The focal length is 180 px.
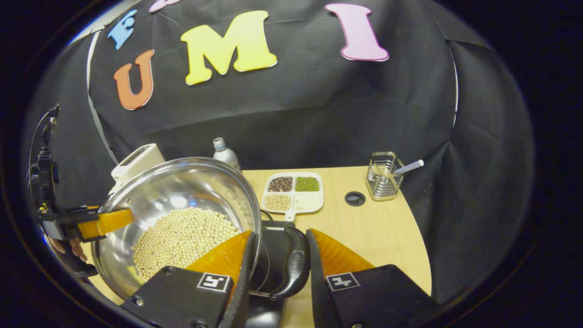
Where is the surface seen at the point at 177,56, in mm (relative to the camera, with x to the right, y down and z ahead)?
(-437, -492, 433)

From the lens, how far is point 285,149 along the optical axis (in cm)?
65.0

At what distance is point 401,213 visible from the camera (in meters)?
0.341

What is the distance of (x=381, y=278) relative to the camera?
0.057m

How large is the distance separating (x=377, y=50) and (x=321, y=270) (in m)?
0.631

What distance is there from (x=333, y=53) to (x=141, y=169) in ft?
2.581

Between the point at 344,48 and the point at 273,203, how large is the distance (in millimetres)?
575

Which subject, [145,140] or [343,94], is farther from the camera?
[145,140]

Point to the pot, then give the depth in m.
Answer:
(173, 187), 0.227 m

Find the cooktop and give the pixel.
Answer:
(262, 321)

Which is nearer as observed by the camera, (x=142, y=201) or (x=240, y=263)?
(x=240, y=263)

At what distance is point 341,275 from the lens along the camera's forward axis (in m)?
0.068

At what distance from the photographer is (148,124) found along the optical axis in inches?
22.80

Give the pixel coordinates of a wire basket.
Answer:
(383,182)

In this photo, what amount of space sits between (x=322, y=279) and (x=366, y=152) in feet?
2.048

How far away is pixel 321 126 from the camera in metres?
0.586

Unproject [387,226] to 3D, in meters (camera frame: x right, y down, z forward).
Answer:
(0.218, 0.157, 0.316)

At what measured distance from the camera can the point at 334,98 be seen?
20.54 inches

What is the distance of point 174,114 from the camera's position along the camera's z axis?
0.575 m

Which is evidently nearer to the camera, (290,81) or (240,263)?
(240,263)
